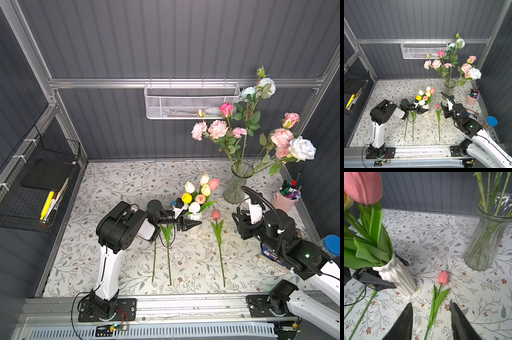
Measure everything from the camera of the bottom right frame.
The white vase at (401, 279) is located seven inches from the end effector's fingertips.
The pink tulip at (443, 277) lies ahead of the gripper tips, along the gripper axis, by seven inches.
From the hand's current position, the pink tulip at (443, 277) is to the right.
